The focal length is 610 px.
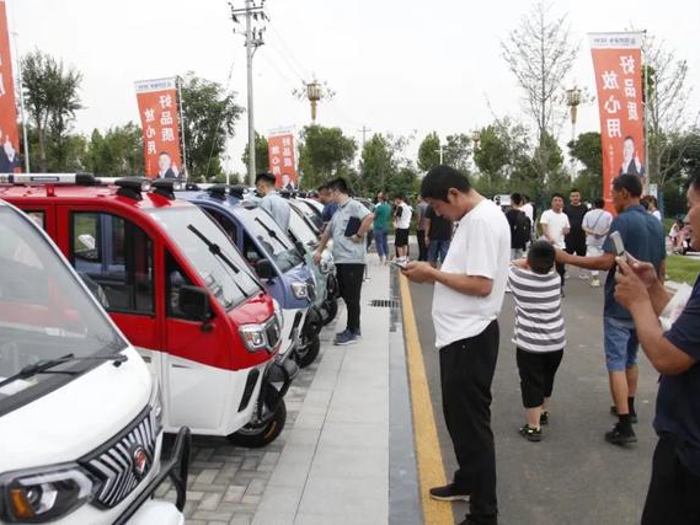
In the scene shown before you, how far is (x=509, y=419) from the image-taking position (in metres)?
5.27

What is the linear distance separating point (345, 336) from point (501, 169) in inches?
1485

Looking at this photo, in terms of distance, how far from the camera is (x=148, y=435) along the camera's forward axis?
246 cm

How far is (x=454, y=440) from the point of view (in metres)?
3.57

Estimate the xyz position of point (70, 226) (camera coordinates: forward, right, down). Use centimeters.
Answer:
(415, -190, -24)

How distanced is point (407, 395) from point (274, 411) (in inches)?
72.8

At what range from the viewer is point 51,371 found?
2.27 meters

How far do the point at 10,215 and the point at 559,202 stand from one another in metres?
9.86

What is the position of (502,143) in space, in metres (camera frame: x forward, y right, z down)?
(35.10, 8.69, -6.81)

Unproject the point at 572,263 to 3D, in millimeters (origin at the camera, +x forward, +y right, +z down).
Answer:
(4522, 1633, 9)

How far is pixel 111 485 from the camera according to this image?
2.10 meters

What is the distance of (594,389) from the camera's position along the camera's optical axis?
607 centimetres

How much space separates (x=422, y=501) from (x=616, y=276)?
2173 millimetres

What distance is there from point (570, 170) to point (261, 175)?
3859 centimetres

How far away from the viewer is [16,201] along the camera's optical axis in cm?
410

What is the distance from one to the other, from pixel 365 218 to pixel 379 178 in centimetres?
3071

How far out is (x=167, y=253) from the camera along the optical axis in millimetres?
3905

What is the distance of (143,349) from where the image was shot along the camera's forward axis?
3.92 m

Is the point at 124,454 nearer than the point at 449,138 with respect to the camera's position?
Yes

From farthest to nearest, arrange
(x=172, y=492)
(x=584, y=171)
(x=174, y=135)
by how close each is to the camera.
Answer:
1. (x=584, y=171)
2. (x=174, y=135)
3. (x=172, y=492)

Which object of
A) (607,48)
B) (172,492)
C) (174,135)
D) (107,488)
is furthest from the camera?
(174,135)

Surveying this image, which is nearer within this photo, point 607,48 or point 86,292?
point 86,292

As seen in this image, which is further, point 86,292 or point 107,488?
point 86,292
